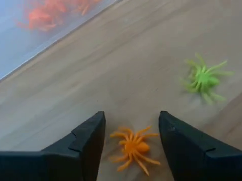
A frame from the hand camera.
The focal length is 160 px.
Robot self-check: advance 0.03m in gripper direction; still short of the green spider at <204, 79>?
No.
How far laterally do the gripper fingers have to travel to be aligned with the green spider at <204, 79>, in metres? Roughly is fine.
Right 0.05m.
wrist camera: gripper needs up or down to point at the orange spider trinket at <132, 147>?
Down.
